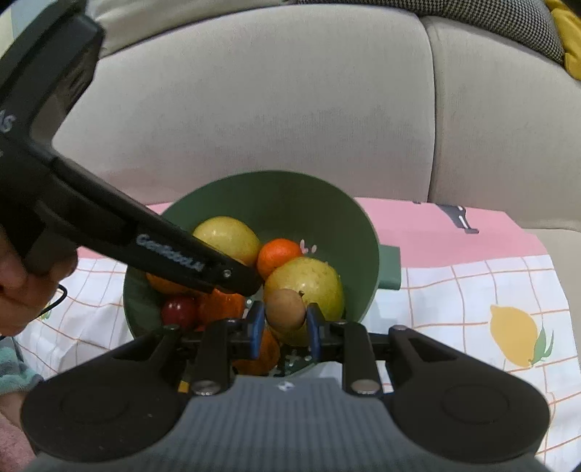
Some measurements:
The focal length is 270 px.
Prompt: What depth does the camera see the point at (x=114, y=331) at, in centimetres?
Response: 22.3 cm.

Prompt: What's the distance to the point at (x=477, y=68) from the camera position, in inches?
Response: I'd say 9.8 in.

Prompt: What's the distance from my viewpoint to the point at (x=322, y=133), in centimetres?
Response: Roughly 32.3 cm from the viewpoint.

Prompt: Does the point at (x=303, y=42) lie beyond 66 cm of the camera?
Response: no

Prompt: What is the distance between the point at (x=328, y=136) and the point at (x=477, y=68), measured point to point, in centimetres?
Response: Approximately 24.5 cm.

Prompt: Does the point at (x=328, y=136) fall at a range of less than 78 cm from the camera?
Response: yes

